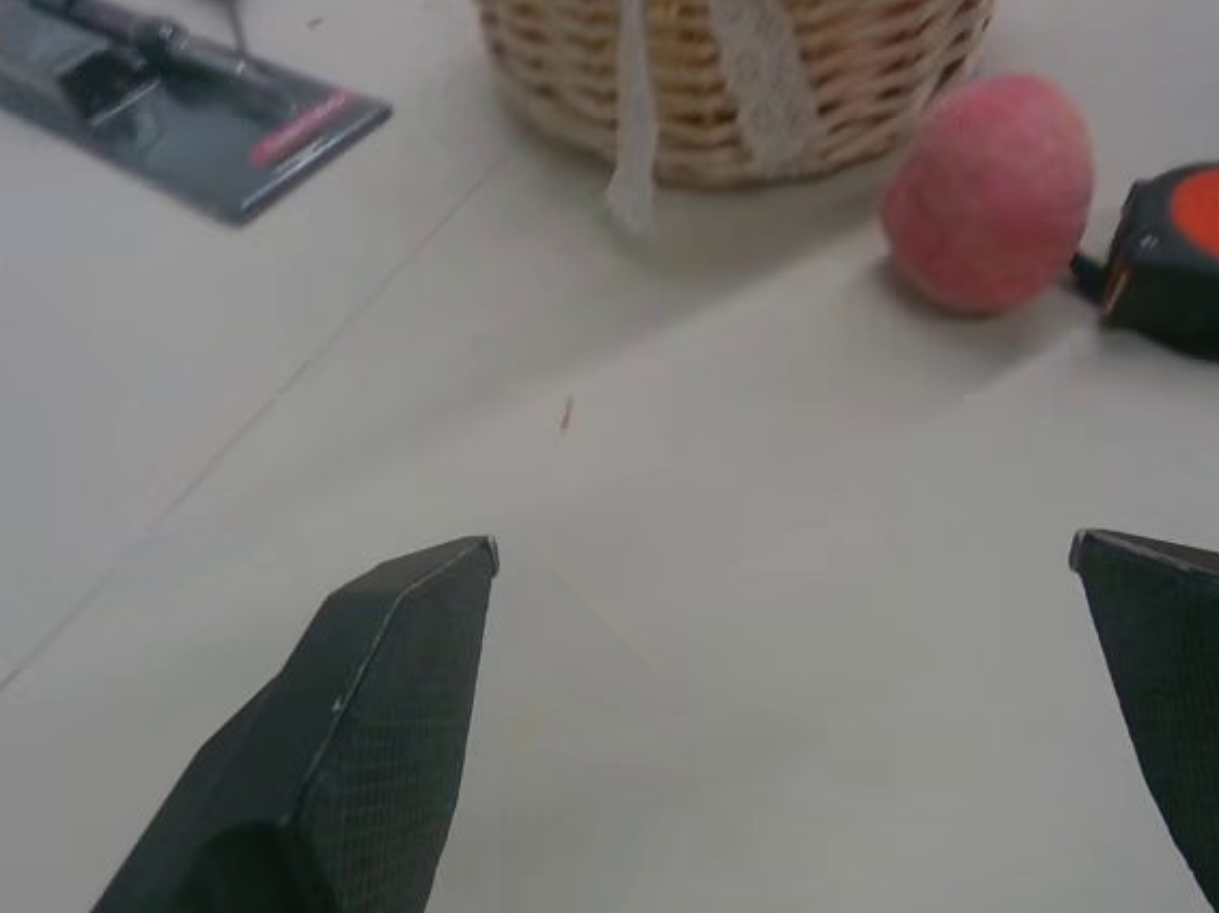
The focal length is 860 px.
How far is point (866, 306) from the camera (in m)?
0.28
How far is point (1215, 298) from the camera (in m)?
0.24
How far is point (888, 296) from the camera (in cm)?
28.6
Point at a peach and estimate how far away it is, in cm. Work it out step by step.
Pixel: (989, 190)
Edge pixels: (909, 148), (1079, 242)
Size in pixels = √((1079 - 909)² + (242 - 148)²) = 194 px
True size ≈ 5.7 cm
Depth = focal length × true size / size in pixels = 860 × 5.7 / 194 = 25.3 cm
